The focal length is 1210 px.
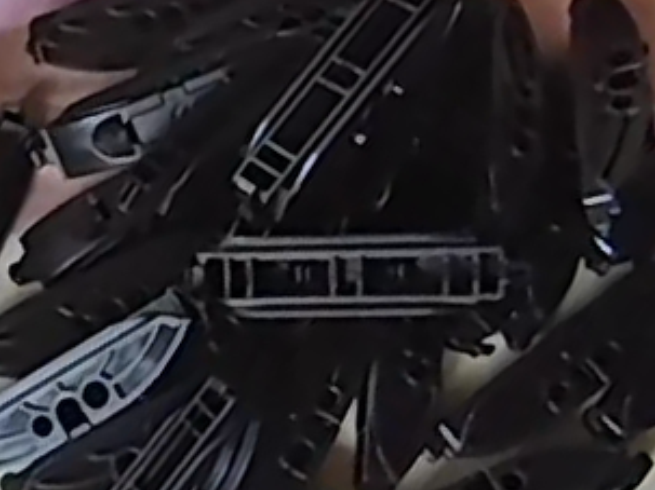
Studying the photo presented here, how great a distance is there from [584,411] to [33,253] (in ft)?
0.49

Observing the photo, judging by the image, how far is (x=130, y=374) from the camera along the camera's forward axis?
28.7 centimetres

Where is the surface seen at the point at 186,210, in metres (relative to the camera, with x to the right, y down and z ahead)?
(-0.036, -0.009, 0.313)

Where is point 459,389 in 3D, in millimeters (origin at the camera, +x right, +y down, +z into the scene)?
(34, 38, 314)

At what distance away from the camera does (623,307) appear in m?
0.32

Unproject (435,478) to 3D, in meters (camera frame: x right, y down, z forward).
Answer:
(0.027, 0.059, 0.307)

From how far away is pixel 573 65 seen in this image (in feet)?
1.11

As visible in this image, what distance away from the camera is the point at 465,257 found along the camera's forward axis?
289mm

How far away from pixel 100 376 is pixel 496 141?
116 millimetres

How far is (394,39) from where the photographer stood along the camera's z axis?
300mm

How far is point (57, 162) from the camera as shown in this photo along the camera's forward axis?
1.079 feet

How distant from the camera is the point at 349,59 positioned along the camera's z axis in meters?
0.30

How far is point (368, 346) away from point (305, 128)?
0.187 feet

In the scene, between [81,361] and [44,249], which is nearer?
[81,361]

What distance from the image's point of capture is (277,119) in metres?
0.30

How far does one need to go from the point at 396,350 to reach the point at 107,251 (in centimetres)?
7.9

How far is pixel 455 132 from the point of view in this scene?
0.32 m

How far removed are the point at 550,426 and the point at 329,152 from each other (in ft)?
0.29

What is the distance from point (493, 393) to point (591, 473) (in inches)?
1.20

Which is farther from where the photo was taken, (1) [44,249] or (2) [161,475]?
(1) [44,249]
